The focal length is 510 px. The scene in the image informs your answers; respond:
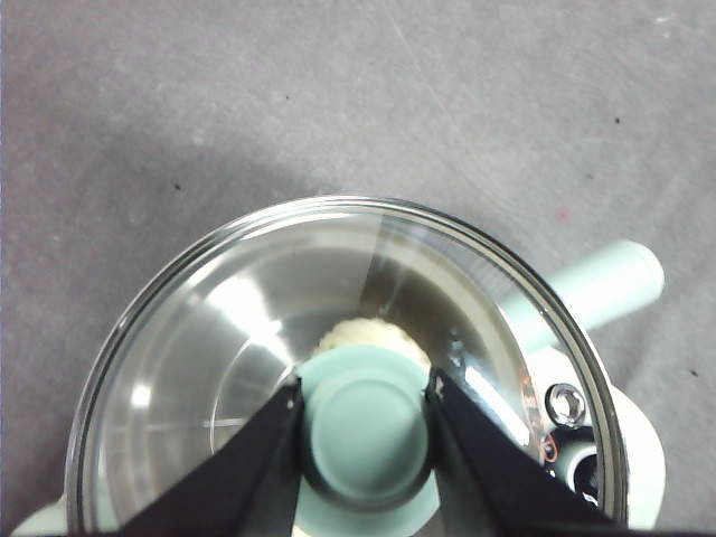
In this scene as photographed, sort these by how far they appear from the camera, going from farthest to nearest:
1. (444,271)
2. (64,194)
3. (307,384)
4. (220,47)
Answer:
1. (220,47)
2. (64,194)
3. (444,271)
4. (307,384)

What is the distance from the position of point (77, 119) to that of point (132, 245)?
0.353ft

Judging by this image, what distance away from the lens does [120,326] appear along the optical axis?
147mm

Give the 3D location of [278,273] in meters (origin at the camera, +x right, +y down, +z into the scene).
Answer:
(-0.030, 0.001, 0.171)

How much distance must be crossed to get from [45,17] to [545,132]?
0.393m

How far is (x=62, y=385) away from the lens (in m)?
0.321

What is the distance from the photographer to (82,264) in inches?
13.43

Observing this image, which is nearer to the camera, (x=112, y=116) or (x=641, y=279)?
(x=641, y=279)

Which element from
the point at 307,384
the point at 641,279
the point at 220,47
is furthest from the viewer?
the point at 220,47

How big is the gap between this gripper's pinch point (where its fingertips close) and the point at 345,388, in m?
0.017

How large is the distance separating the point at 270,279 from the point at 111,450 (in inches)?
2.66

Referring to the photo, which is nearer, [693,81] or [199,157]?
[199,157]

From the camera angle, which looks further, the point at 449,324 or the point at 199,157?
the point at 199,157

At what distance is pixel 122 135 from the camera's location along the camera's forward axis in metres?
0.366

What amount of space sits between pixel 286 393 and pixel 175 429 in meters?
0.071

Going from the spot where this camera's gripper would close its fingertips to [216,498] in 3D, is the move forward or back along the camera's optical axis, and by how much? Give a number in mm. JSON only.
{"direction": "back", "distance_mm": 49}

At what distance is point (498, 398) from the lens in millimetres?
157

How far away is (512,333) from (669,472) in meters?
0.237

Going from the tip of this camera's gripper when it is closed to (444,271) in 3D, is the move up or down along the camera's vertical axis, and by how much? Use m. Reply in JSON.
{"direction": "up", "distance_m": 0.029}

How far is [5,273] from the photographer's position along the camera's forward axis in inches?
13.32

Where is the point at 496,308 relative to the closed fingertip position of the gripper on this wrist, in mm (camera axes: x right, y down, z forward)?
(41, -17, 42)

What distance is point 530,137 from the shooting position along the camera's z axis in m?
0.377

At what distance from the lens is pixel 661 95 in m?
0.389

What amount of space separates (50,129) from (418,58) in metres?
0.275

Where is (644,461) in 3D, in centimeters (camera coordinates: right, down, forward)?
(14.4, 10.0, 26.5)

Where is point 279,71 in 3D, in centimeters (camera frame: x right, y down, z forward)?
(-6.6, -14.9, 38.4)

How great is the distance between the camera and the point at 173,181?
35.8cm
